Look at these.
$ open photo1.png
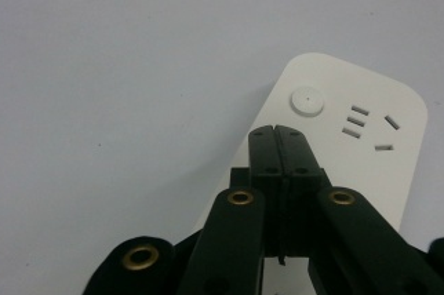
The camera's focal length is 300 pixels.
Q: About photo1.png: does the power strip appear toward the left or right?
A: Right
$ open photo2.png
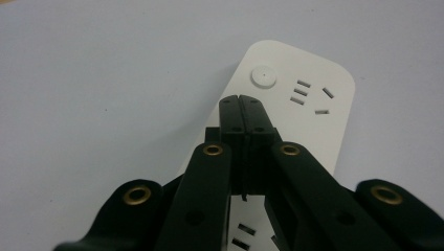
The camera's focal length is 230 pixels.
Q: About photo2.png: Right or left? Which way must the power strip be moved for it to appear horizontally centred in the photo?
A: Left
